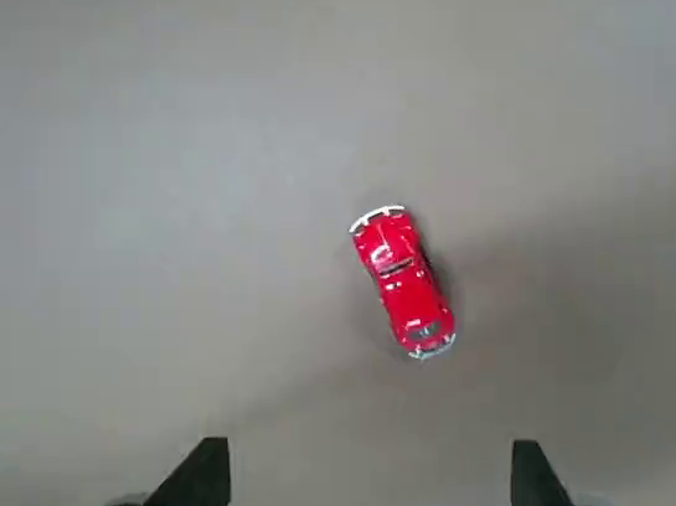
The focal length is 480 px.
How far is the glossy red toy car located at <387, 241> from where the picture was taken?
Roughly 13.6 inches
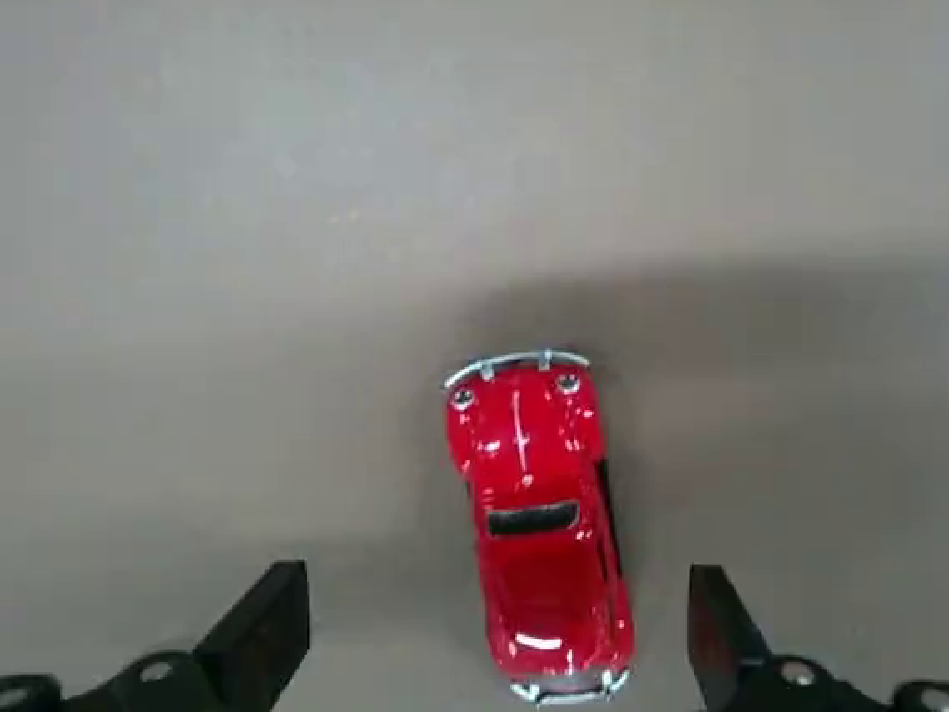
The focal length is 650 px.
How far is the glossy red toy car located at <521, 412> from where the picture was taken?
Roughly 7.3 inches
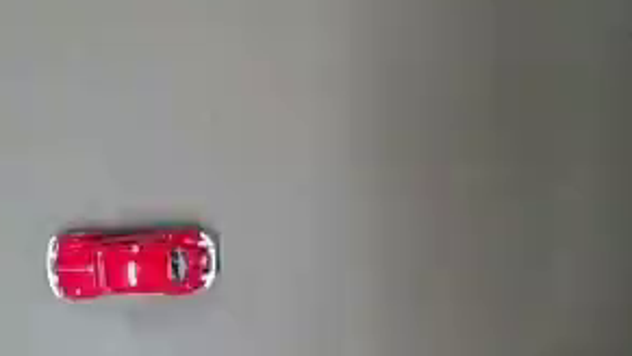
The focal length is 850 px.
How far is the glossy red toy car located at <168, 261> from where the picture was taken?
Roughly 22.8 inches
